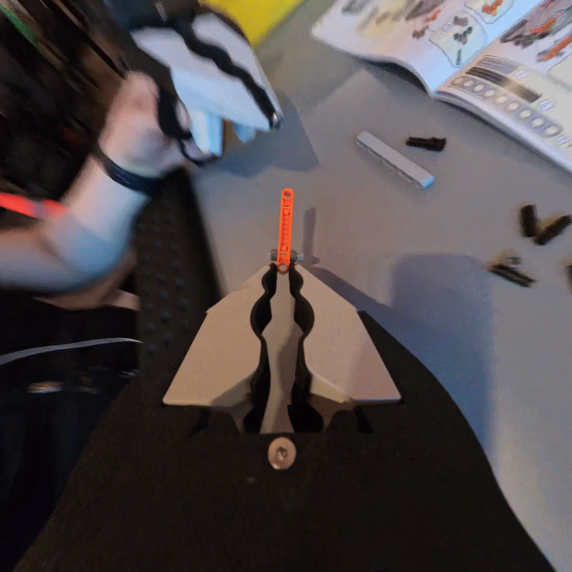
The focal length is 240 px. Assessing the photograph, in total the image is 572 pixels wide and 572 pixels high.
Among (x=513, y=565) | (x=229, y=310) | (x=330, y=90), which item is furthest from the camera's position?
(x=330, y=90)

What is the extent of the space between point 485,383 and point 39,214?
159.7 cm

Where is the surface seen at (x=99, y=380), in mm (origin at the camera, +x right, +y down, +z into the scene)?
(-202, 102, 259)

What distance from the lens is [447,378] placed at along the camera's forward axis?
0.12 m

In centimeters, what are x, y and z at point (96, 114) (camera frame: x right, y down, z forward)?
(-233.3, -211.7, 295.8)

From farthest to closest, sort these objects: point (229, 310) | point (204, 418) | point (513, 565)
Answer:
point (229, 310) → point (204, 418) → point (513, 565)

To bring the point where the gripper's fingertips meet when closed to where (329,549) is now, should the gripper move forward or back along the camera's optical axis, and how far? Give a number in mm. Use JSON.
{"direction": "back", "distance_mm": 114}

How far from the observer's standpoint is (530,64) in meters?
0.14

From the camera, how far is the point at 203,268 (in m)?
0.22

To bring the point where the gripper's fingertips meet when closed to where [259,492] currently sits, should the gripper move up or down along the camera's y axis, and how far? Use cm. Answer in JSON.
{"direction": "down", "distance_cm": 5.2}

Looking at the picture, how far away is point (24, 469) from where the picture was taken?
20.8cm

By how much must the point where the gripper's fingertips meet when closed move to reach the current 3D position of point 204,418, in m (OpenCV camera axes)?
(-0.019, 0.047, -0.092)

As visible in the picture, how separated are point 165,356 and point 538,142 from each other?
0.671 ft

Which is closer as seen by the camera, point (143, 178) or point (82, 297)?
point (143, 178)

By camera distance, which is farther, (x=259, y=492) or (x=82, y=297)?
(x=82, y=297)

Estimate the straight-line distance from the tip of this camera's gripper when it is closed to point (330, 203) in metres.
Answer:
0.07

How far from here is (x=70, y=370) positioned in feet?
0.83

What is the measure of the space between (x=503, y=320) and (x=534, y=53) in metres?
0.15

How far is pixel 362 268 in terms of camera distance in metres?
0.16

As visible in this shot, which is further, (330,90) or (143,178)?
(143,178)

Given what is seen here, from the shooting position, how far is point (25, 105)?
2117 millimetres

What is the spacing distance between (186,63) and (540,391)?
25.3 centimetres

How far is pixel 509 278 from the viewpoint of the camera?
0.12m

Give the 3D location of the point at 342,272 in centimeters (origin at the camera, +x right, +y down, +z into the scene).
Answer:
(3.9, -0.9, 16.7)

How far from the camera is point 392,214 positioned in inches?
6.32

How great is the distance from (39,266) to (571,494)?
0.52 meters

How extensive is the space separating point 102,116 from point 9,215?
1947 mm
